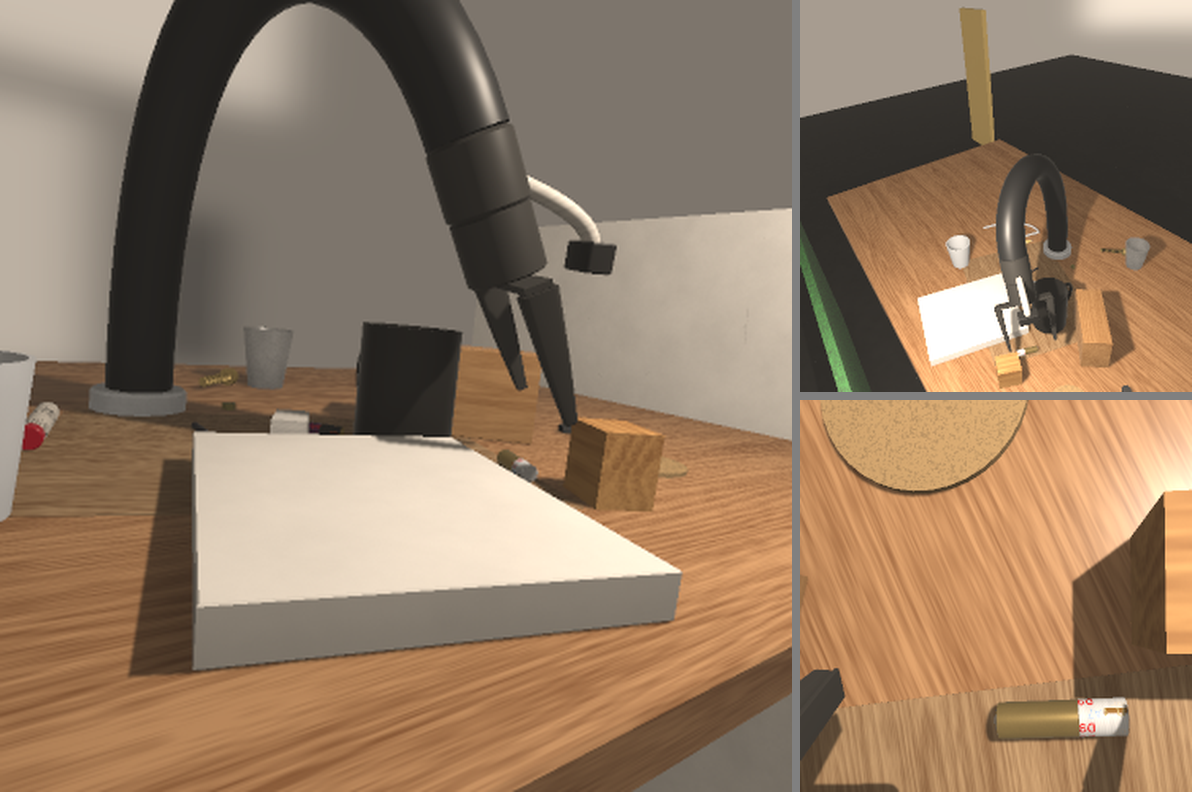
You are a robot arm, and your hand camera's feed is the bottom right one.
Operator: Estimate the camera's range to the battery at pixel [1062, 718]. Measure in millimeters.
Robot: 143 mm.
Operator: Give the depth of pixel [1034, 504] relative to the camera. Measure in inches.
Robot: Estimated at 6.5 in.
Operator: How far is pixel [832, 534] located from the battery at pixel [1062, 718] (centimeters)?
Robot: They're about 12.8 cm apart.
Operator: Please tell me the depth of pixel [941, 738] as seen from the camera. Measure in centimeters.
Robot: Approximately 16.5 cm.
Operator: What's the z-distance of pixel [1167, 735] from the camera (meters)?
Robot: Its depth is about 0.149 m.
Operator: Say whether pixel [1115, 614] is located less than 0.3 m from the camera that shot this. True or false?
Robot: True.
